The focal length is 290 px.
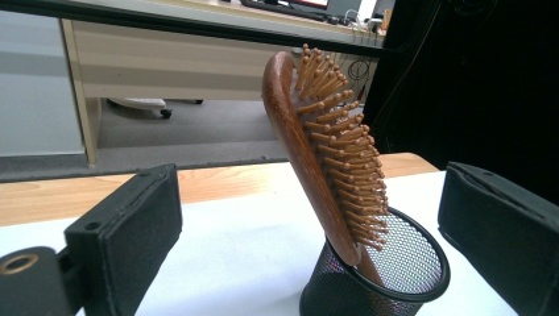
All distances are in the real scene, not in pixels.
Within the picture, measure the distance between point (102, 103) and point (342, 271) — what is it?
205.0cm

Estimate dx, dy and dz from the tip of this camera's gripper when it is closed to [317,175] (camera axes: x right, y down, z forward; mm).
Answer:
(8, 1, 23)

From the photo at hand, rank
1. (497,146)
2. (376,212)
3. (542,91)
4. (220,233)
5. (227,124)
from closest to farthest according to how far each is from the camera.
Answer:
(376,212), (220,233), (542,91), (497,146), (227,124)

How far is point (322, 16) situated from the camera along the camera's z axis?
1544 mm

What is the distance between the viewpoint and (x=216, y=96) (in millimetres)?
1411

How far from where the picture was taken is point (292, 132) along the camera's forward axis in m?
0.127

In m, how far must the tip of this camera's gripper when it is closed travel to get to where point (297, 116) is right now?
0.030

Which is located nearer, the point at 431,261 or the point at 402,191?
the point at 431,261

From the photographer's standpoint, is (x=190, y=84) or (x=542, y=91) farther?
(x=190, y=84)

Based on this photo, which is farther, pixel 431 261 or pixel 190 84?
pixel 190 84

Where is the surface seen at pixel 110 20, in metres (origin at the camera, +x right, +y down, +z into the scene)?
(-0.483, -0.390, 0.804)

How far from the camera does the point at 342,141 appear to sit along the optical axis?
0.454ft

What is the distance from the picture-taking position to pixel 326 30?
140.6 centimetres

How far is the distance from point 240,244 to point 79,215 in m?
0.185

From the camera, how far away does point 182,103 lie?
6.775ft

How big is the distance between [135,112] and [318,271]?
6.184 feet

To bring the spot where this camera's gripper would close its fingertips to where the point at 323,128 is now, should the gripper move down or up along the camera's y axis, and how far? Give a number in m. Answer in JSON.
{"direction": "up", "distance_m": 0.021}

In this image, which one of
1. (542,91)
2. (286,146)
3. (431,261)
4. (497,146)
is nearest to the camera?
(286,146)

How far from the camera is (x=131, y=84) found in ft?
4.009

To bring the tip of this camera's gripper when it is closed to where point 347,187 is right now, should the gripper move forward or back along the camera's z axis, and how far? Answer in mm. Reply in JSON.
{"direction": "forward", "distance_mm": 31}

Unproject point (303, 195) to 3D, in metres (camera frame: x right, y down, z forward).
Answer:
(0.033, 0.053, 0.400)

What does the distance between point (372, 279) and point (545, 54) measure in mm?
1286

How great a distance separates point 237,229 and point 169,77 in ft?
3.714

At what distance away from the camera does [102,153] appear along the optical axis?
1.393 meters

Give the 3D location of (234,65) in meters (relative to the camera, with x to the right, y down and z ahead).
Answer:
(-0.219, -0.436, 1.345)

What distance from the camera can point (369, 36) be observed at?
152.6 centimetres

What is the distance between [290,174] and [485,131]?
3.813ft
